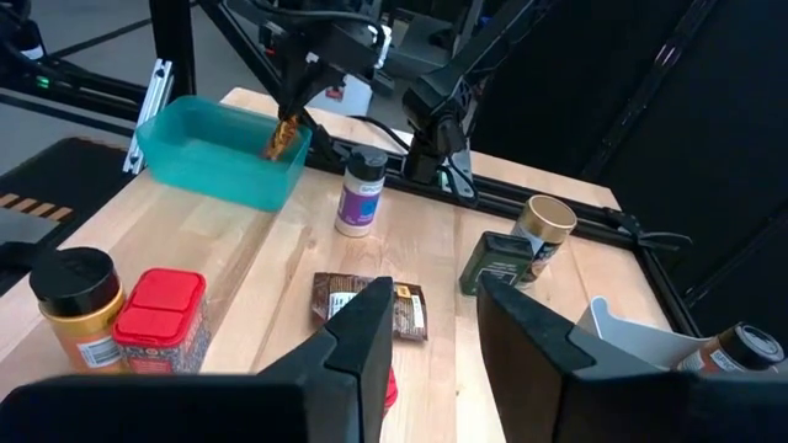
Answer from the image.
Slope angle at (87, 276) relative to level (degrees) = 1
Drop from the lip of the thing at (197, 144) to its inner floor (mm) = 57
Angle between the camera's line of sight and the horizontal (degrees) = 40
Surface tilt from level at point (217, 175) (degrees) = 87
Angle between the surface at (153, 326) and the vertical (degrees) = 88
